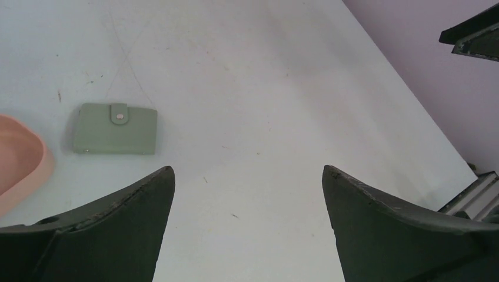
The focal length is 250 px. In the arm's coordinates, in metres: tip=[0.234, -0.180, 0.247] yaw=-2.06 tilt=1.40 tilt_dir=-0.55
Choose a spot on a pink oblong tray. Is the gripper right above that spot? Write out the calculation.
Pink oblong tray: at (26, 158)
Spot straight below the gripper: (192, 234)
Gap right in the picture ≈ -0.218 m
Gap up in the picture ≈ 0.079 m
Picture right, in the arm's axes = (cos(yaw), sin(yaw)) = (cos(-2.06), sin(-2.06)) = (-0.470, -0.883)
Picture up, in the arm's axes = (-sin(yaw), cos(yaw)) = (0.883, -0.470)
Move = gap right * picture right + gap up * picture up = -0.218 * (-0.470, -0.883) + 0.079 * (0.883, -0.470) = (0.172, 0.155) m
New position = tip + move = (0.234, -0.180) + (0.172, 0.155) = (0.406, -0.025) m
Length of the move = sqrt(0.172^2 + 0.155^2) = 0.232 m
Lined up (within 0.02 m)? 0.232 >= 0.02, so no
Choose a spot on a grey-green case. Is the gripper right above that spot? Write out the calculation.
Grey-green case: at (116, 126)
Spot straight below the gripper: (192, 234)
Gap right in the picture ≈ -0.126 m
Gap up in the picture ≈ 0.138 m
Picture right, in the arm's axes = (cos(yaw), sin(yaw)) = (cos(-2.06), sin(-2.06)) = (-0.470, -0.883)
Picture up, in the arm's axes = (-sin(yaw), cos(yaw)) = (0.883, -0.470)
Move = gap right * picture right + gap up * picture up = -0.126 * (-0.470, -0.883) + 0.138 * (0.883, -0.470) = (0.181, 0.046) m
New position = tip + move = (0.234, -0.180) + (0.181, 0.046) = (0.415, -0.134) m
Length of the move = sqrt(0.181^2 + 0.046^2) = 0.187 m
Lined up (within 0.02 m)? 0.187 >= 0.02, so no
